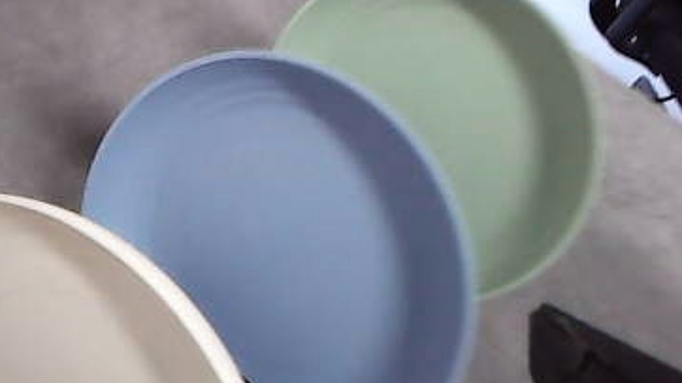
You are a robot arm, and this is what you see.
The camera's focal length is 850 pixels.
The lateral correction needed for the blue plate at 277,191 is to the right.
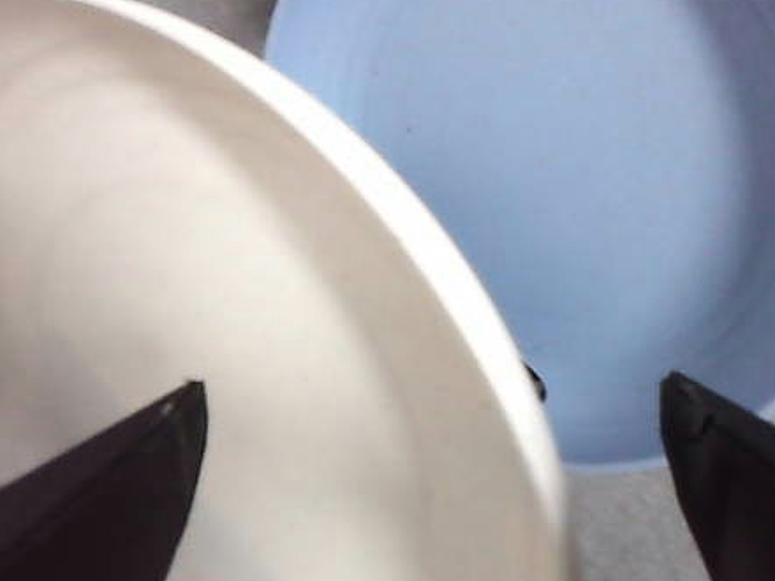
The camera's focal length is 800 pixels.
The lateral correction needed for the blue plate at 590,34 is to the right.
